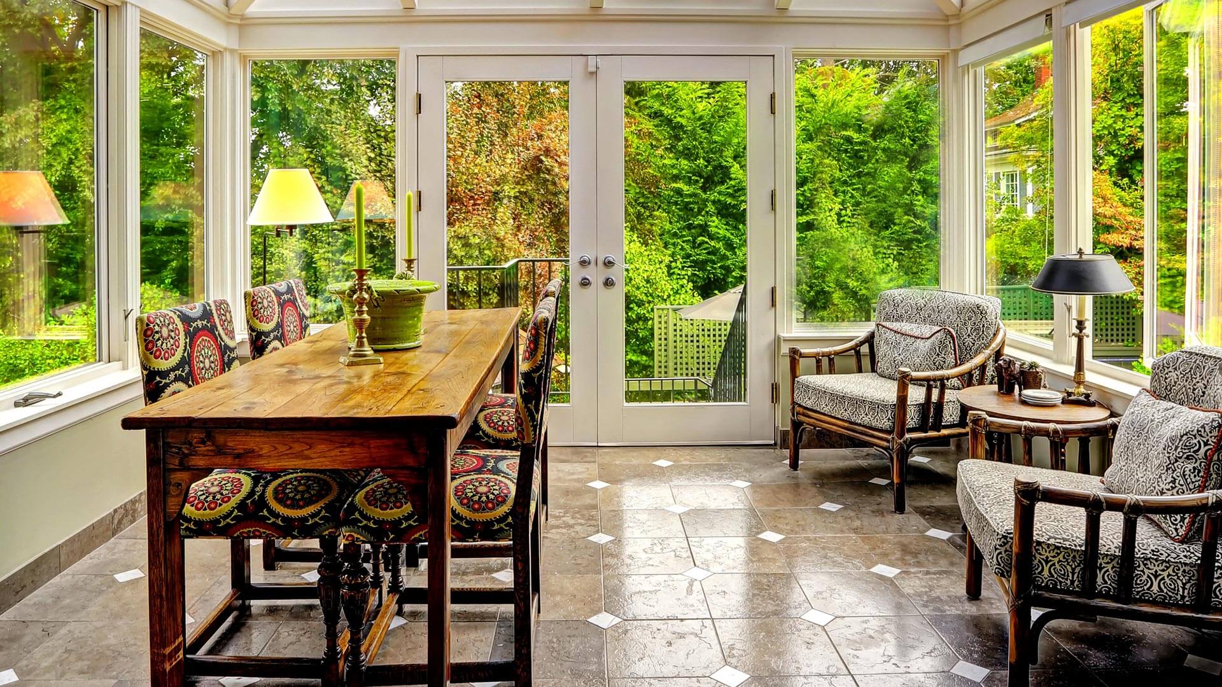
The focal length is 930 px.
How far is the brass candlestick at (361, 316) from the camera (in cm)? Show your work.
Endpoints: (354, 269), (362, 366)
True size ≈ 26.6 cm
Size in pixels = √((362 − 354)² + (366 − 269)²) = 97 px
Depth = focal length × true size ÷ size in pixels = 930 × 26.6 ÷ 97 = 255.0 cm
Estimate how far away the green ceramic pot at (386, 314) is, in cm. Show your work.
Endpoints: (327, 288), (440, 288)
True size ≈ 34.0 cm
Size in pixels = 440 − 327 = 113 px
Depth = focal length × true size ÷ size in pixels = 930 × 34.0 ÷ 113 = 279.8 cm
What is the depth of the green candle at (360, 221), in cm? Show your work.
Endpoints: (358, 182), (361, 269)
True size ≈ 22.6 cm
Size in pixels = √((361 − 358)² + (269 − 182)²) = 87 px
Depth = focal length × true size ÷ size in pixels = 930 × 22.6 ÷ 87 = 241.6 cm
